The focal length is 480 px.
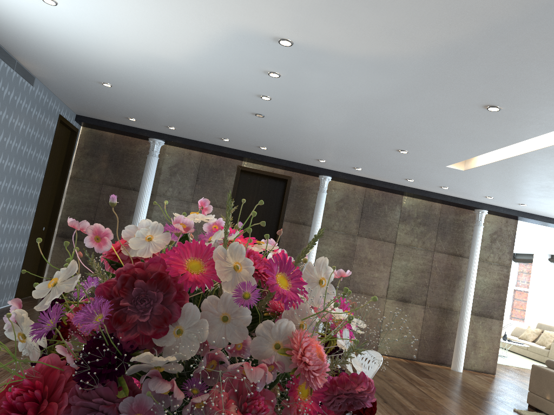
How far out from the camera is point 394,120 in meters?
4.97

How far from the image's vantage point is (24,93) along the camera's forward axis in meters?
5.78

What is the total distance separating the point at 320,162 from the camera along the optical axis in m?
7.78

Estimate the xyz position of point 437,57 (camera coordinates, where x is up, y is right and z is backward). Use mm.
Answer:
(1071, 1140, -3410)

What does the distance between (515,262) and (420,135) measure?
13.3 metres

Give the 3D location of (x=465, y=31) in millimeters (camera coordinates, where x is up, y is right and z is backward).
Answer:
(1102, 1180, -3003)

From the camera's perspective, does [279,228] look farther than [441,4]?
Yes

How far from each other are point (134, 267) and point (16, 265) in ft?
22.8

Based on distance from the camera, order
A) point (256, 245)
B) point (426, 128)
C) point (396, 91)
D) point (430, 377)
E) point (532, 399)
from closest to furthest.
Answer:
point (256, 245), point (396, 91), point (426, 128), point (532, 399), point (430, 377)

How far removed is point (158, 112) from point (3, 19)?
2463 millimetres

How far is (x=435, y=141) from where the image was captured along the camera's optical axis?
5440 millimetres

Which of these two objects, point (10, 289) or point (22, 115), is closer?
point (22, 115)

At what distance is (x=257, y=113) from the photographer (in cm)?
570

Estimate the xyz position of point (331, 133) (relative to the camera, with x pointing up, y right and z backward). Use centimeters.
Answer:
(92, 67, -592)

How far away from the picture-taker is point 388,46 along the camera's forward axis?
3398mm

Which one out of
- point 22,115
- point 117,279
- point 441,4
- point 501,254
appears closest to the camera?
point 117,279

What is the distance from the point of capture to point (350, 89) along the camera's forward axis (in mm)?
4360

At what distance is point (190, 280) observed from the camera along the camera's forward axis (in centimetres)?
57

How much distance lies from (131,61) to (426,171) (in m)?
4.35

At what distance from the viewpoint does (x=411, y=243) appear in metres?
8.76

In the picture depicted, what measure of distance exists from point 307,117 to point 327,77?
1.31 m

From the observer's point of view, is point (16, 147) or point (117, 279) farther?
point (16, 147)

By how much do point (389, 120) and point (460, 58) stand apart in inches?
65.2
